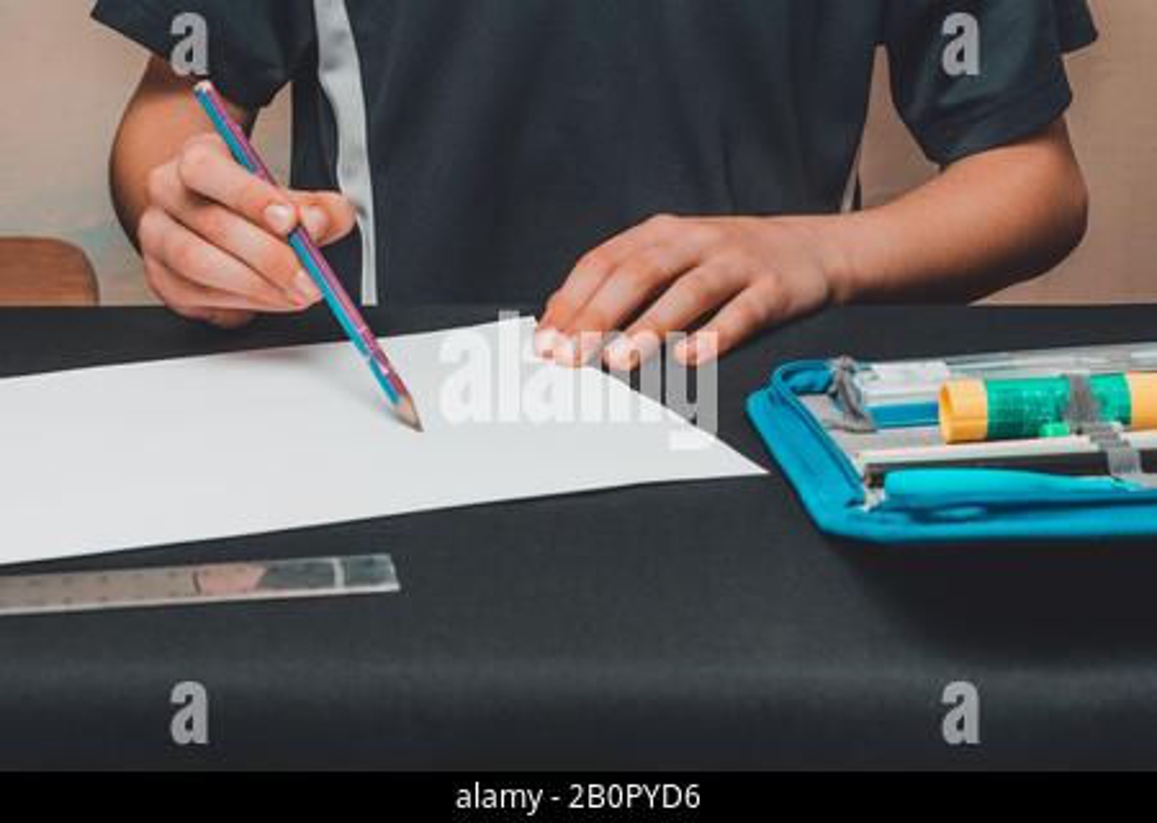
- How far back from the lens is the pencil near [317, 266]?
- ~955 mm.
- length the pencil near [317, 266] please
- ~165 mm.
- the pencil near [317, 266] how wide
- ~8 mm.
